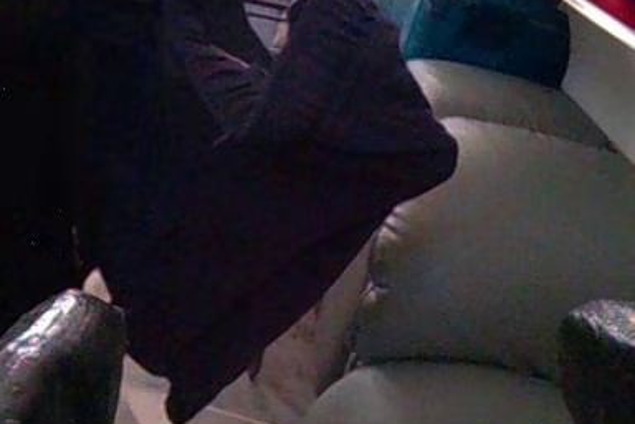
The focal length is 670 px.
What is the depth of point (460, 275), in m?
0.582
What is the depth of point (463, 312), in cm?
58.4
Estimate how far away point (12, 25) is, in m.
0.396
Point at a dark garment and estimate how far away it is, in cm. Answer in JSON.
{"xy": [248, 169], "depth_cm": 38.6}
